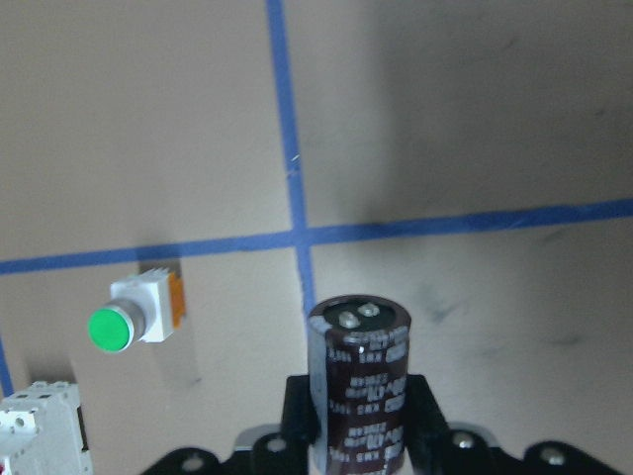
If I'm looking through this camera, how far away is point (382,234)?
That's 27.5 cm.
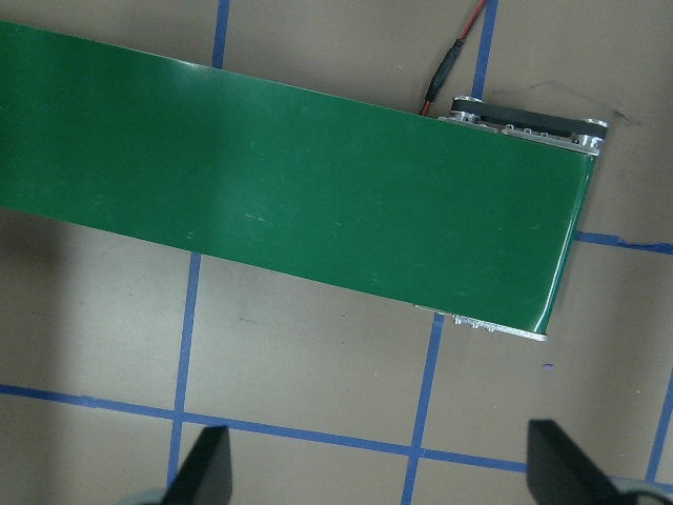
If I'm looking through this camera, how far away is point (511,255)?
That's 39.6 cm.
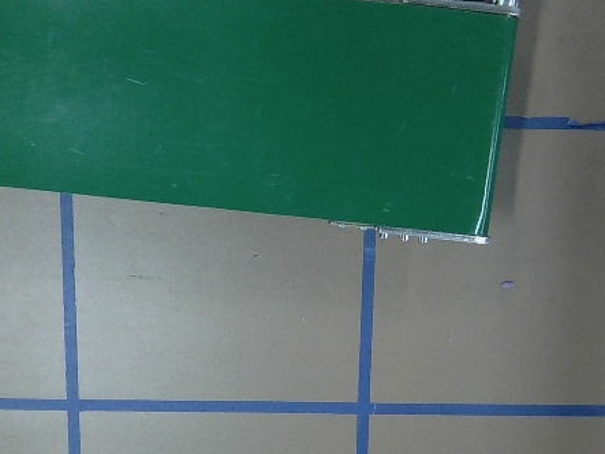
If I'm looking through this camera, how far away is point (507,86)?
That's 43.2 cm.
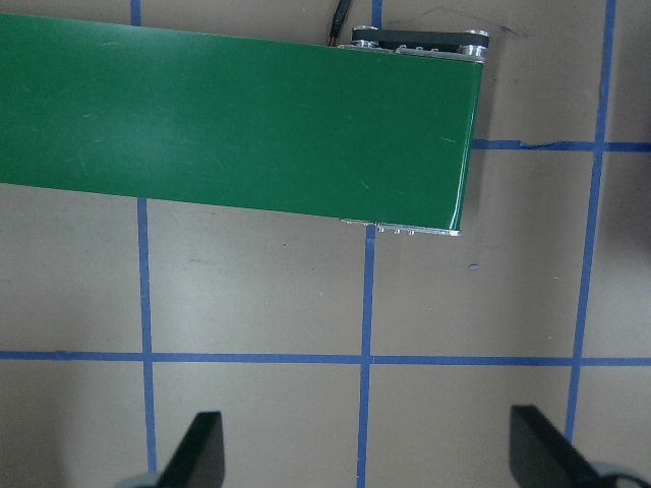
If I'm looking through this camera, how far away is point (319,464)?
That's 55.4 cm.
